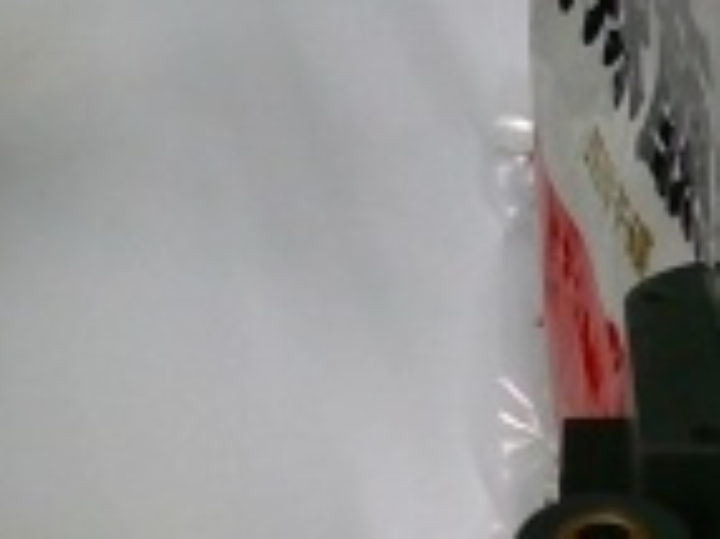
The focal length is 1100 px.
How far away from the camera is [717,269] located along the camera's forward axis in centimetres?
8.4

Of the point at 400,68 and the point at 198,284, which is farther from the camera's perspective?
the point at 400,68

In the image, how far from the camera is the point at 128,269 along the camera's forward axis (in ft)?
1.400

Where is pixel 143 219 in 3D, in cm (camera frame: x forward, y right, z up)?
(44.6, -7.8, 1.9)

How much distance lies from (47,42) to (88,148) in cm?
8.9

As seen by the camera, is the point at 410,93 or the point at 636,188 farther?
the point at 410,93

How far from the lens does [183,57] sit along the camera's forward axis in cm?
52.3

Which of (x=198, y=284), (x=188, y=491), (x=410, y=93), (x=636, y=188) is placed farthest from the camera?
(x=410, y=93)

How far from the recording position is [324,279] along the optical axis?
406 mm

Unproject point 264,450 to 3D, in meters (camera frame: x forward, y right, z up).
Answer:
(0.354, -0.028, -0.056)

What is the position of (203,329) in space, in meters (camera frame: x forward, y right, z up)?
(0.398, -0.051, -0.021)

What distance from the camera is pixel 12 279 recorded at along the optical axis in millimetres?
433

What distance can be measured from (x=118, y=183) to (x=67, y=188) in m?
0.019

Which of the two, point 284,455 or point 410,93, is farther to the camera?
point 410,93

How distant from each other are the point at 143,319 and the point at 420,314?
0.312ft

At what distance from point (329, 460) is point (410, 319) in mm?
61

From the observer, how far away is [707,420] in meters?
0.076

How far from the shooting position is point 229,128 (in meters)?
0.479

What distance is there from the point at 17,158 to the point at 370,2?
0.170 metres

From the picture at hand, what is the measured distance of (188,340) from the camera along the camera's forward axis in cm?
39.5

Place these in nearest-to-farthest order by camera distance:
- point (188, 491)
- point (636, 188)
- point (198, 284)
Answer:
point (636, 188) < point (188, 491) < point (198, 284)

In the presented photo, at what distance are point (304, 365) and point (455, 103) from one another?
0.494ft

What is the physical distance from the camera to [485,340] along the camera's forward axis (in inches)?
14.63
